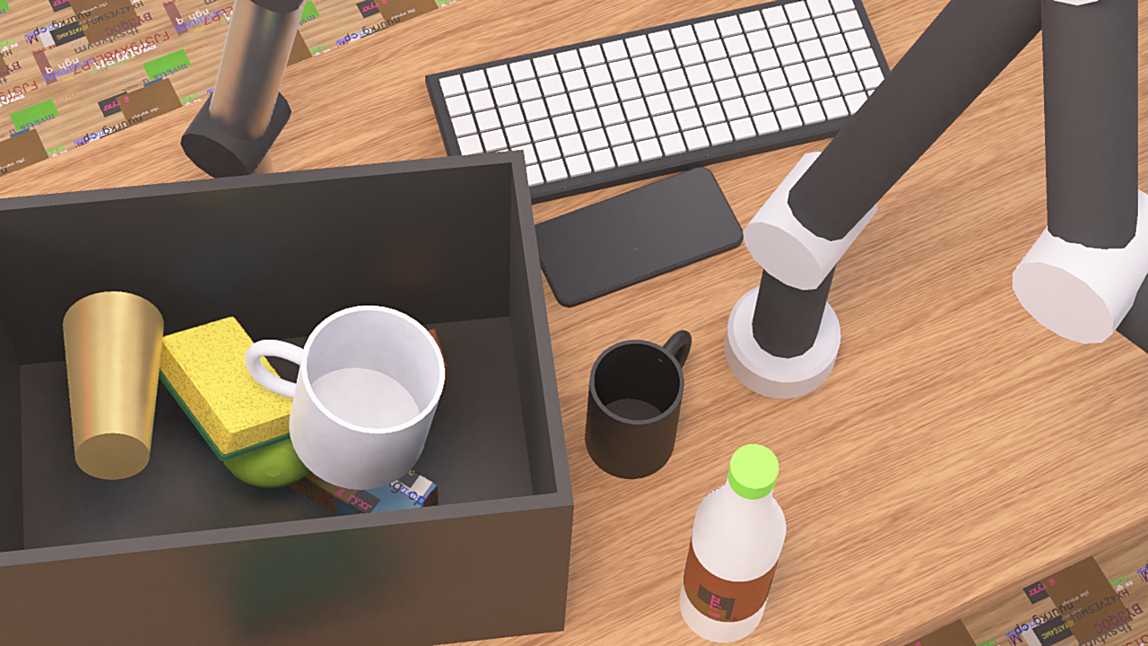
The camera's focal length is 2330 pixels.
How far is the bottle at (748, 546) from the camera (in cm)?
150.2
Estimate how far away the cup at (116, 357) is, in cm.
155.3
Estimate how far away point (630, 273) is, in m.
1.756
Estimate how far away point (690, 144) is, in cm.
180.2
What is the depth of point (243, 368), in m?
1.552
